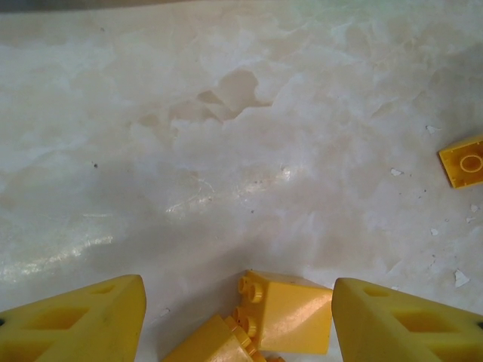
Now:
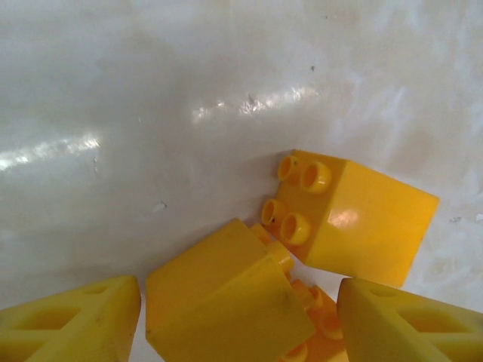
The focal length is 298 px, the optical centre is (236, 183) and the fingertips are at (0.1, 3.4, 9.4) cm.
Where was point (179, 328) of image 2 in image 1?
out of view
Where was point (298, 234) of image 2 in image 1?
[250, 330]
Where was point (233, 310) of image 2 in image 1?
out of view
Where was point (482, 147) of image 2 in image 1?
[379, 239]
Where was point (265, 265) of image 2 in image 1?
[231, 342]
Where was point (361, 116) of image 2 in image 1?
[289, 234]
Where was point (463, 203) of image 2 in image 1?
[378, 280]
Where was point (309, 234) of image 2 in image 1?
[256, 330]
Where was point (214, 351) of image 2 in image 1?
out of view
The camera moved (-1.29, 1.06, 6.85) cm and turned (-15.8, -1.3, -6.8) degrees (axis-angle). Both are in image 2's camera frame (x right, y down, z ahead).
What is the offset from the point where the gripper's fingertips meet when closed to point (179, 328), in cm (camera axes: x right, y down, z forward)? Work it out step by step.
Same point in image 1: out of view, so can't triangulate
Depth by eye: about 7.5 cm
Right of the camera = (x - centre x) * depth / focal length = (179 - 236) * 7.5 / 298 = -1.4 cm
Down from the camera = (y - centre y) * depth / focal length = (328 - 183) * 7.5 / 298 = 3.6 cm
From the fingertips = (right, down, depth) - fingertips = (-1.4, 3.6, 7.5) - (0.1, 3.4, 9.4) = (-1.5, 0.2, -1.9) cm
Is that point where the fingertips would close? yes
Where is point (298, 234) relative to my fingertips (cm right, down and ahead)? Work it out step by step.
Same point in image 1: (250, 330)
Lens distortion: small
Corrected for the turn = (250, 330) rotated by (15.8, 1.3, 6.8) degrees = (244, 239)
Parallax in x = 244 - 298 = -54 px
Pixels from centre = 244 - 236 = 8 px
Depth = (focal length * move right - pixels from centre * move ahead) / parallax = (298 * (-1.29) - 8 * 6.85) / (-54) = (-384.42 - 54.8) / (-54) = -439.22 / (-54) = 8.1 cm
Right of the camera = (x - centre x) * depth / focal length = (298 - 236) * 8.1 / 298 = 1.7 cm
Down from the camera = (y - centre y) * depth / focal length = (234 - 183) * 8.1 / 298 = 1.4 cm
From the fingertips = (right, down, depth) - fingertips = (1.7, 1.4, 8.1) - (0.1, 3.4, 9.4) = (1.6, -2.0, -1.3) cm
Is that point where the fingertips would close? no
